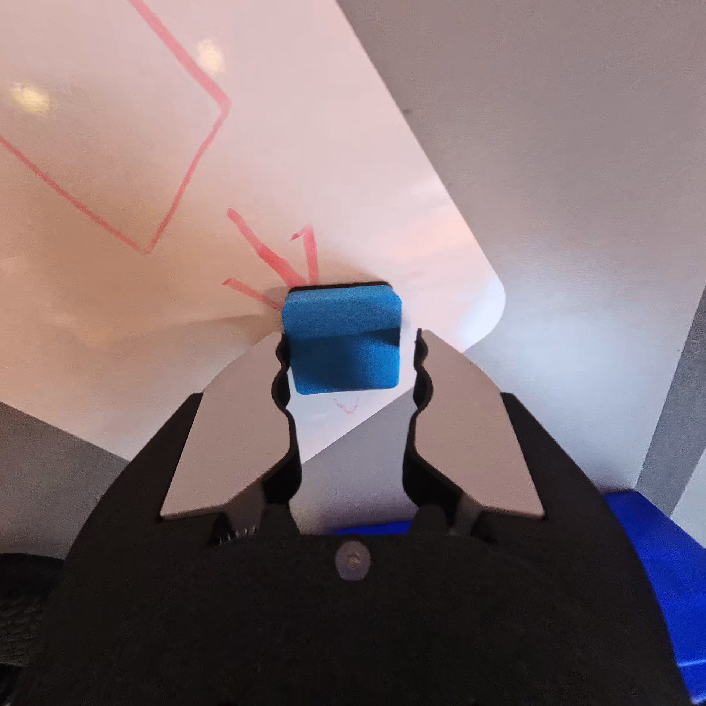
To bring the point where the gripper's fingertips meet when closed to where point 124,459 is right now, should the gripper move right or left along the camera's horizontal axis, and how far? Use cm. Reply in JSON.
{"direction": "left", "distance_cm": 14.2}

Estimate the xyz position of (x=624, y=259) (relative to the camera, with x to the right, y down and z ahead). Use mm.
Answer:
(134, -46, 147)

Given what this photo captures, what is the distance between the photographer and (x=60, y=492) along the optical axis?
194mm

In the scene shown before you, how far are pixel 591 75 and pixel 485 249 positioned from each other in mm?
66

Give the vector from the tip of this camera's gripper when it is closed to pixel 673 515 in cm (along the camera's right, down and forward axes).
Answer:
(31.0, 16.6, 14.3)

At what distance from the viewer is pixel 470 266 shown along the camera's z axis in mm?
142

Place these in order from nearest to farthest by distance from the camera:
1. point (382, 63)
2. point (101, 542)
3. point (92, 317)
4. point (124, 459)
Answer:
point (101, 542) < point (382, 63) < point (92, 317) < point (124, 459)

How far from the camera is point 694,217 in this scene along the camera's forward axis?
0.456 feet

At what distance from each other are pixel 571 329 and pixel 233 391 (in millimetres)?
178

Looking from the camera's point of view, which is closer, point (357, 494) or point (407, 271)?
point (407, 271)

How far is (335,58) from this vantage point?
0.100m

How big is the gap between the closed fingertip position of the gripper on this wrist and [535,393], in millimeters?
130

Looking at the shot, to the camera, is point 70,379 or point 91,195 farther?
point 70,379

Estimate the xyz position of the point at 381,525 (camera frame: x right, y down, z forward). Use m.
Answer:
(0.024, 0.146, 0.250)

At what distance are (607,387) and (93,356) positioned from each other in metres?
0.297

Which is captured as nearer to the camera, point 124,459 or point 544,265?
point 544,265

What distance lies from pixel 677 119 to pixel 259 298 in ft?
0.614

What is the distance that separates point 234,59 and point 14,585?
0.359 meters

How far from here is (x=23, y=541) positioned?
8.57 inches

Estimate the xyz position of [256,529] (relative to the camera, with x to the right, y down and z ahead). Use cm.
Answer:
(-2.2, 4.1, 6.8)

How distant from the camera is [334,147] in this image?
0.113 meters

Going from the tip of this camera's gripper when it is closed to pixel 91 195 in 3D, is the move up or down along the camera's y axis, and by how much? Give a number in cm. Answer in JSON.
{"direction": "up", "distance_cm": 5.2}

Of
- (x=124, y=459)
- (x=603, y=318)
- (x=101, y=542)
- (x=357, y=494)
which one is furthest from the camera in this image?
(x=357, y=494)

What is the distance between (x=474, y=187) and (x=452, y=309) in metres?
0.055

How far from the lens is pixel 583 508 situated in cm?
6.1

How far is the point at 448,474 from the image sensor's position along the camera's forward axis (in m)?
0.067

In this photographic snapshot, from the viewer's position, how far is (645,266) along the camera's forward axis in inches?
5.90
